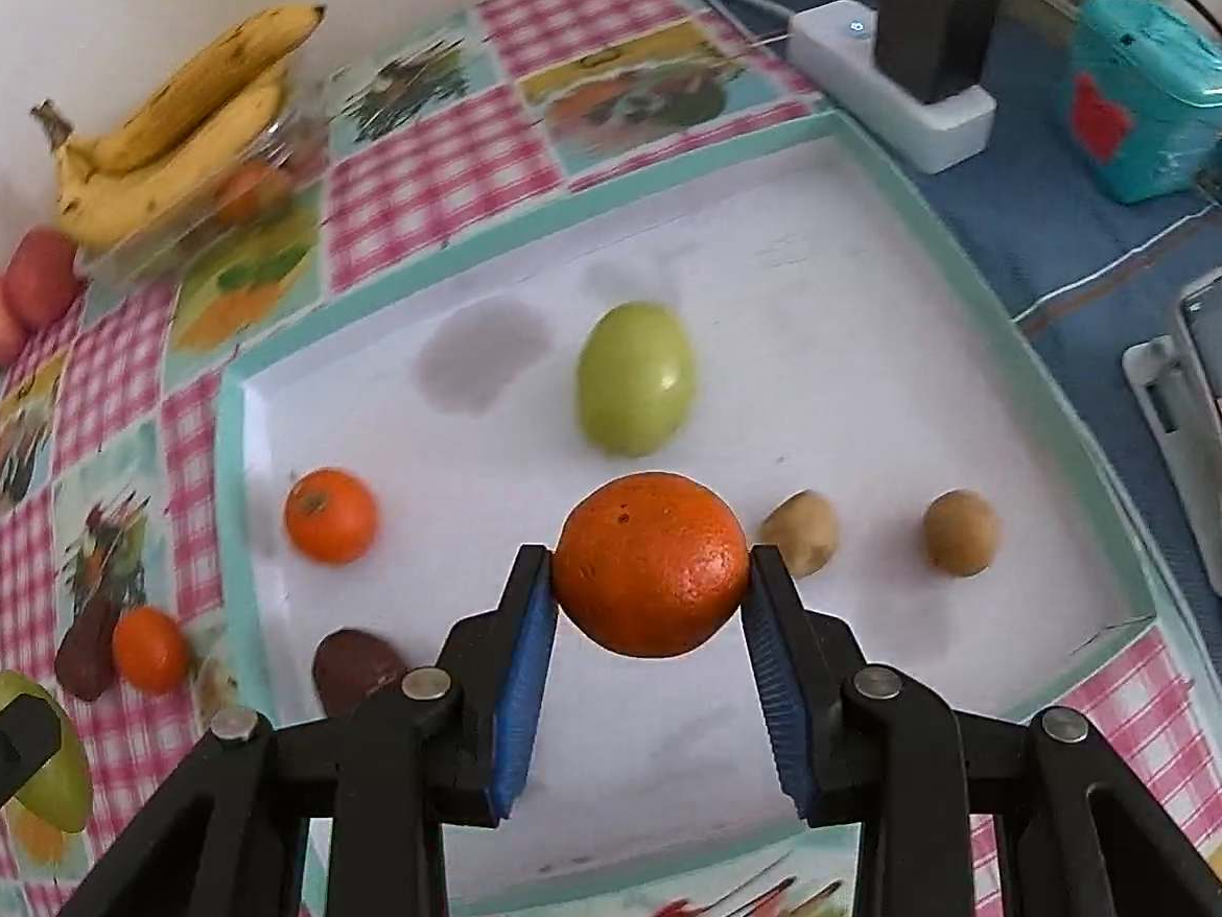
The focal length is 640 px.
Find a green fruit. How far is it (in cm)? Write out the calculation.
Position in the image: (636, 377)
Endpoints: (574, 379), (698, 379)
Size in pixels = 698 - 574 = 124 px
Actual size: about 3.9 cm
Depth = focal length * actual size / size in pixels = 640 * 3.9 / 124 = 20.1 cm
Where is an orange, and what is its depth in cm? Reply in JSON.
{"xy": [652, 565], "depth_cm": 10.0}
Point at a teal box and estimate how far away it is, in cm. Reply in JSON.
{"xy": [1153, 100], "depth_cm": 18.9}
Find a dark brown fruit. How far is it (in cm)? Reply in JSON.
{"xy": [354, 669], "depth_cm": 17.5}
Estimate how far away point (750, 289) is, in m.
0.241
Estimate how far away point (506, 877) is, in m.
0.164
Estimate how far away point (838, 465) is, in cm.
20.7
